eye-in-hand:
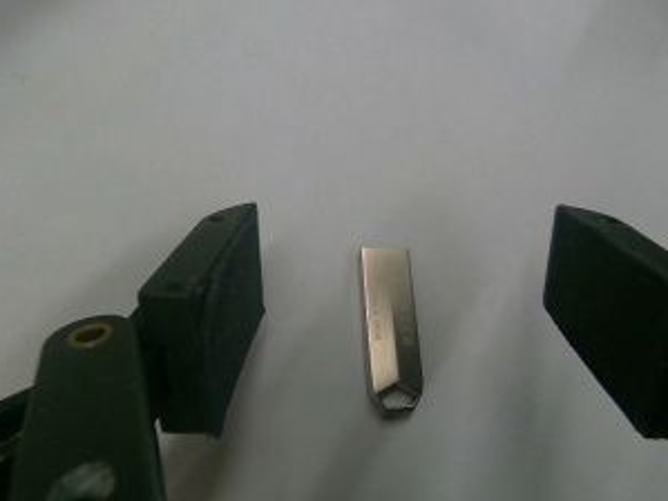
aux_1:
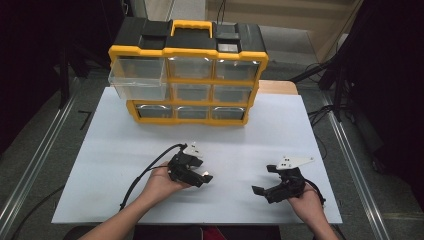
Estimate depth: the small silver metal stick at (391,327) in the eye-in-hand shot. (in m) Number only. 0.117
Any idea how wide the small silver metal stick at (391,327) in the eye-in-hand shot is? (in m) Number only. 0.012
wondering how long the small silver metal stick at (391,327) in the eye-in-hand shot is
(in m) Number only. 0.040
